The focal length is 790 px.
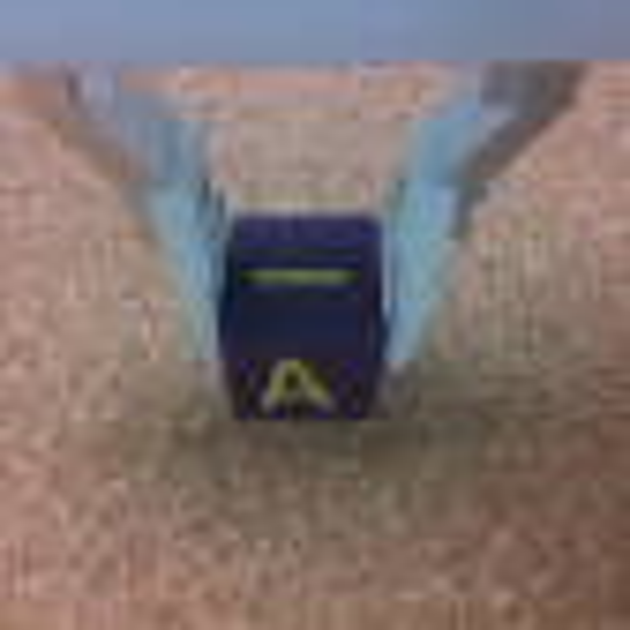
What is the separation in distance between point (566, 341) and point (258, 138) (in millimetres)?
133

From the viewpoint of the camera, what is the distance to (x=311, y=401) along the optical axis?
0.20 metres

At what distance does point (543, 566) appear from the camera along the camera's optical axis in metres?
0.18

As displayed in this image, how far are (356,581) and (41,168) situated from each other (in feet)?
0.62

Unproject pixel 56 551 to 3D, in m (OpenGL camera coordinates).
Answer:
(-0.066, -0.059, -0.198)

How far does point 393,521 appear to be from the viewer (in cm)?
19.2

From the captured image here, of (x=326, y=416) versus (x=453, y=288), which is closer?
(x=326, y=416)

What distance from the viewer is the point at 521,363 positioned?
21.5 cm

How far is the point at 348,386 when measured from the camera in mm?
187

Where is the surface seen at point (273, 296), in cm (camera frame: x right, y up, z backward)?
(-1.1, 0.4, -17.4)

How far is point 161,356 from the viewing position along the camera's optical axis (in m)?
0.23

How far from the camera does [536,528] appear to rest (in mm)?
187

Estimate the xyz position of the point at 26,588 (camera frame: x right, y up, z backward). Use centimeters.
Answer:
(-7.2, -6.6, -19.3)

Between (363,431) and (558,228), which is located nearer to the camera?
(363,431)

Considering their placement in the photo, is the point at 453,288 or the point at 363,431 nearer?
the point at 363,431

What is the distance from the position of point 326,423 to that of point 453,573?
0.05 metres

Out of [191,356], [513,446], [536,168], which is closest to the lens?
[513,446]

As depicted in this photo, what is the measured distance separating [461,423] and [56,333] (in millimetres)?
124

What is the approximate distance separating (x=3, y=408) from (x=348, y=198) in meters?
0.12

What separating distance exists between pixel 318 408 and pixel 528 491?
0.06 metres

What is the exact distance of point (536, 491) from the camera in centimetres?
19.3

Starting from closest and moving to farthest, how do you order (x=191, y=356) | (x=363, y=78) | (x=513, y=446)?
(x=513, y=446) < (x=191, y=356) < (x=363, y=78)

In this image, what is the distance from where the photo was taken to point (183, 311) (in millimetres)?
240
